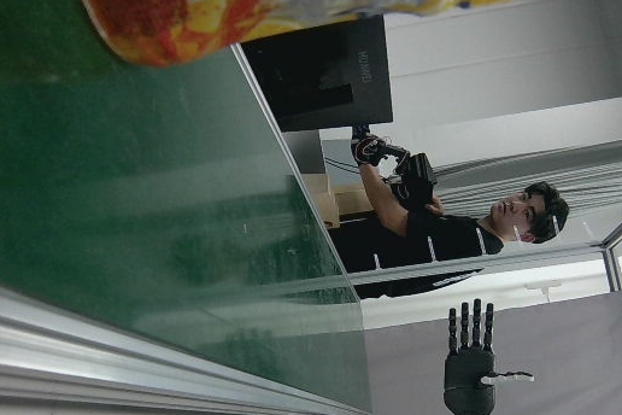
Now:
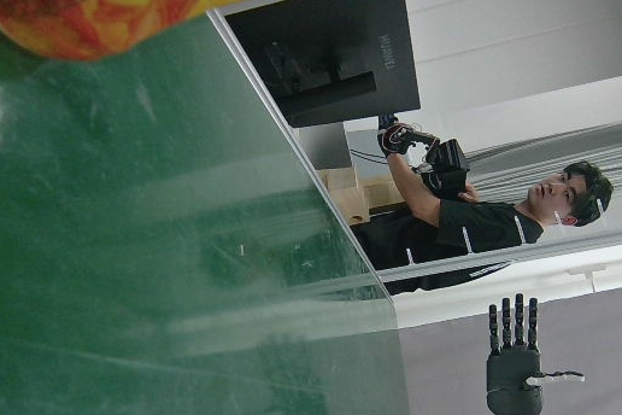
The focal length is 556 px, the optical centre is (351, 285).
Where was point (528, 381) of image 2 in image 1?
[482, 380]
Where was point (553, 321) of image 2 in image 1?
[509, 328]
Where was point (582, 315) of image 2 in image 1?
[535, 324]
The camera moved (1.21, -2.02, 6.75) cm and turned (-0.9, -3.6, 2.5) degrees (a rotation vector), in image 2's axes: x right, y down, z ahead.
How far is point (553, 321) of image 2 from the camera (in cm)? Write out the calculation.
Same point in image 1: (509, 328)
Lens distortion: small
Without the rotation = (509, 328) rotated by (0.9, 3.6, -2.5) degrees = (549, 312)
Parallax in y = 312 − 321 = -9 px, too small to triangulate
Estimated depth ≈ 150.2 cm
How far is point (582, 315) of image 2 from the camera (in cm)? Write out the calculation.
Same point in image 1: (535, 324)
Lens distortion: small
Without the rotation = (535, 324) rotated by (0.9, 3.6, -2.5) degrees = (576, 307)
Parallax in y = 307 − 315 = -8 px, too small to triangulate
Estimated depth ≈ 149.0 cm
